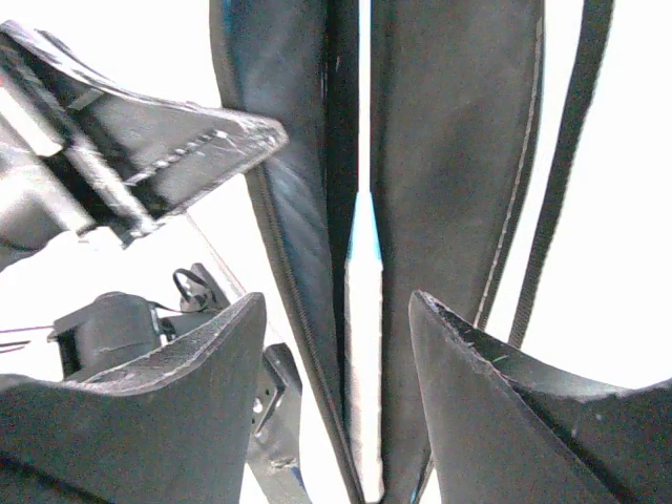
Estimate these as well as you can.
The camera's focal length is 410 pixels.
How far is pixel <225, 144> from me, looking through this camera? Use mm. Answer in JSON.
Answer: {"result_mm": 205}
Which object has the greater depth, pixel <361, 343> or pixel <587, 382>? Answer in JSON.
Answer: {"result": "pixel <361, 343>"}
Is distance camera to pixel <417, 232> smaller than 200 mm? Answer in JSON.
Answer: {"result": false}
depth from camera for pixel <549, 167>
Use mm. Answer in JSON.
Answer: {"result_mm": 222}
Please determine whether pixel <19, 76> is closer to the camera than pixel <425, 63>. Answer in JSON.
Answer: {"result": true}
